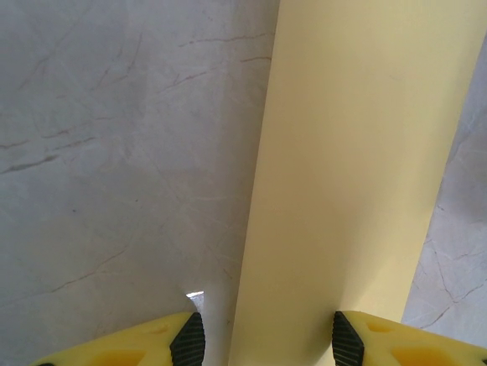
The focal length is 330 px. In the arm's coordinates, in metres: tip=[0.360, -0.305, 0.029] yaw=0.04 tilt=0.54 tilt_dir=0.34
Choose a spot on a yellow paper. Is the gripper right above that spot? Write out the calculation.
Yellow paper: at (371, 75)
Spot straight below the gripper: (256, 316)
Gap right in the picture ~ 0.038 m
Gap up in the picture ~ 0.068 m
Picture right, in the arm's axes = (cos(yaw), sin(yaw)) = (cos(0.04), sin(0.04)) = (0.999, 0.040)
Picture up, in the arm's axes = (-sin(yaw), cos(yaw)) = (-0.040, 0.999)
Move = gap right * picture right + gap up * picture up = 0.038 * (0.999, 0.040) + 0.068 * (-0.040, 0.999) = (0.035, 0.069) m
New position = tip + move = (0.360, -0.305) + (0.035, 0.069) = (0.395, -0.236) m
Length of the move = sqrt(0.035**2 + 0.069**2) = 0.077 m
Lined up (within 0.02 m)? 0.077 >= 0.02, so no
